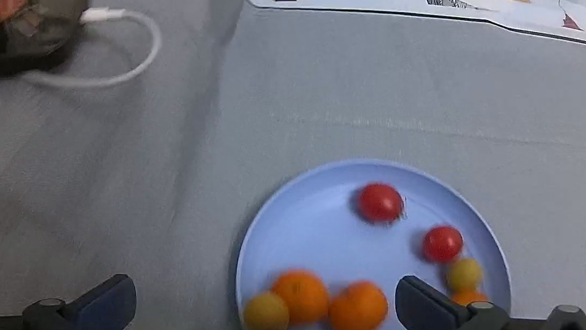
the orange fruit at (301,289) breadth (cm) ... 2.7
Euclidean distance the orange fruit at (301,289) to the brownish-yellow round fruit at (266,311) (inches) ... 1.1
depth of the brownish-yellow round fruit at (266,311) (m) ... 0.232
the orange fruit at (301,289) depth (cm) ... 24.3
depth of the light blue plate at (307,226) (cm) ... 29.5
